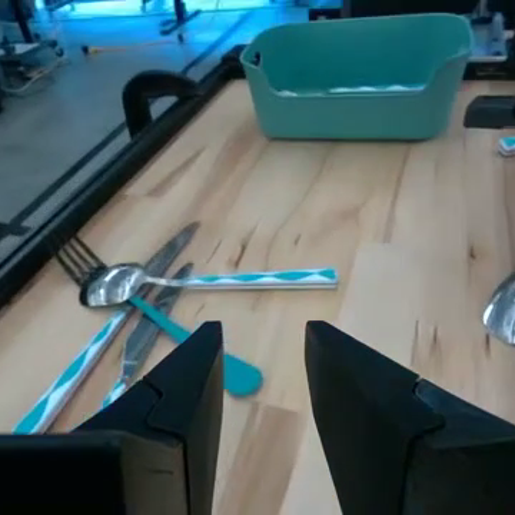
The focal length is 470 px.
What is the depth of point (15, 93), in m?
3.31
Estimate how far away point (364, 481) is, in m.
0.07
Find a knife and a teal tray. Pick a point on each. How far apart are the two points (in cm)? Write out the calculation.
Knife: pixel (47, 408), depth ≈ 24.6 cm
Teal tray: pixel (355, 79), depth ≈ 51.0 cm
Difference in the image plane ≈ 36.9 cm
Depth difference = 51.0 - 24.6 = 26.4 cm
Total distance = sqrt(difference in the image plane^2 + depth difference^2) = sqrt(36.9^2 + 26.4^2) = 45.4 cm
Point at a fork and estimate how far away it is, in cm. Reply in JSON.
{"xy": [82, 265], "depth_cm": 34.7}
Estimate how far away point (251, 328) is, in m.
0.28
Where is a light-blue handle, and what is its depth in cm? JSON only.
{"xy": [241, 374], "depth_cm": 25.4}
